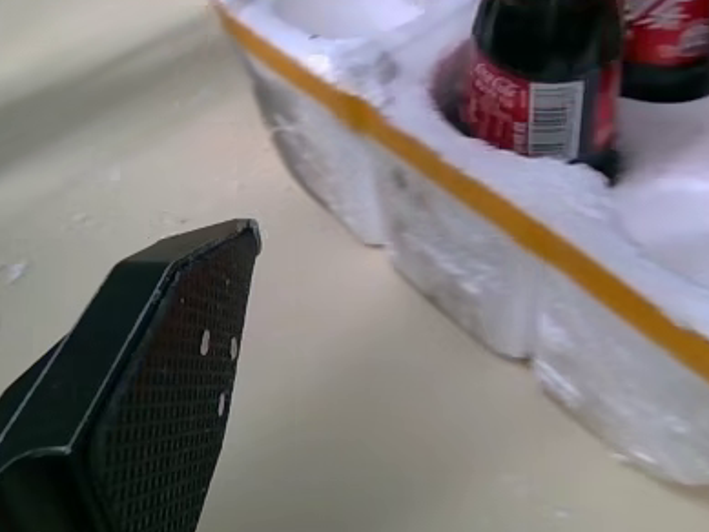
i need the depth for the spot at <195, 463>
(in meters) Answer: 0.079 metres.
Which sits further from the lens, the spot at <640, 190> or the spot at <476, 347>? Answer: The spot at <476, 347>.
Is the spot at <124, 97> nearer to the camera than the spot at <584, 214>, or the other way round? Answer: The spot at <584, 214>.
